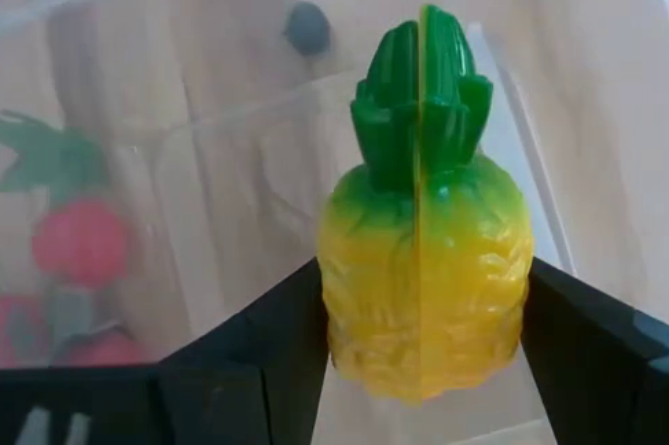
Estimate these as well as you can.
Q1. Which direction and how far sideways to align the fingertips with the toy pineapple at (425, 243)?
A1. 0.3 cm to the left

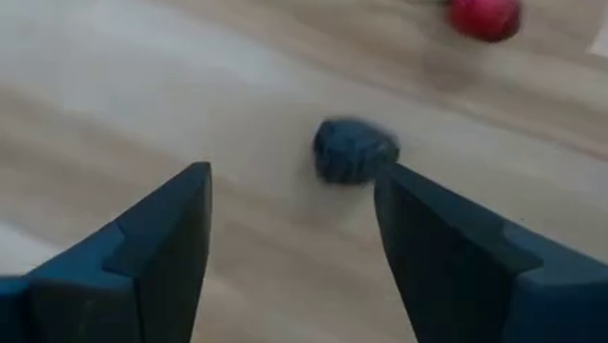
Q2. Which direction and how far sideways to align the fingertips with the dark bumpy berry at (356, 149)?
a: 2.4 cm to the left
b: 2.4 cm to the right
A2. b: 2.4 cm to the right

